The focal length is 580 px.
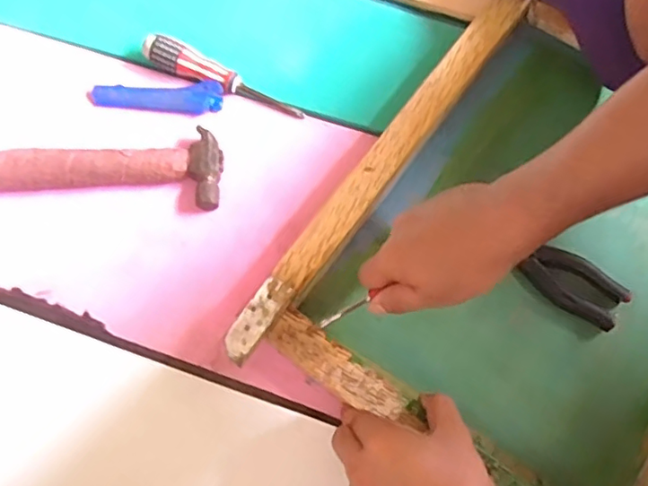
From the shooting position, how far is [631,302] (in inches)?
20.33

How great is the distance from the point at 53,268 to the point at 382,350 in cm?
31.2

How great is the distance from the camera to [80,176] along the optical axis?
544mm

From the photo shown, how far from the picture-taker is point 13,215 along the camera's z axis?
55.4cm

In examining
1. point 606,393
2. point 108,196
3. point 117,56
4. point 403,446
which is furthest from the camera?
point 117,56

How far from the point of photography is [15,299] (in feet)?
1.720

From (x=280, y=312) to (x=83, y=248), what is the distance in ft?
0.677

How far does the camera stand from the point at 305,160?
57.2 centimetres

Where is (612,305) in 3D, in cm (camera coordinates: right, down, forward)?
(25.6, 5.5, 51.6)

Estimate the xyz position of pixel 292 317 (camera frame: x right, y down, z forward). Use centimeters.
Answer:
(-2.7, 6.3, 48.7)

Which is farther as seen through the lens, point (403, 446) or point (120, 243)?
point (120, 243)

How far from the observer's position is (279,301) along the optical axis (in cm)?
47.6

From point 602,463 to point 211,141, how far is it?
44.8 cm

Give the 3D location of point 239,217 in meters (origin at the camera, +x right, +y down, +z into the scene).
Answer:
(-0.081, -0.024, 0.554)

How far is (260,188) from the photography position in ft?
1.860

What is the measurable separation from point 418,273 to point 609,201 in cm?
13.3

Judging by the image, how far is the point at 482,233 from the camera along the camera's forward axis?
1.271 feet

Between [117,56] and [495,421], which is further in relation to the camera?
[117,56]

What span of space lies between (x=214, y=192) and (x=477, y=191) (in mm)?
254

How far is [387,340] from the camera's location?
52.4 centimetres

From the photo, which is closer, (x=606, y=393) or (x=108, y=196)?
(x=606, y=393)

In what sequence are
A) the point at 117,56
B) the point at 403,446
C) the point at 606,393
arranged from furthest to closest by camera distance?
the point at 117,56 → the point at 606,393 → the point at 403,446

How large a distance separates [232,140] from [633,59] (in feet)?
1.245
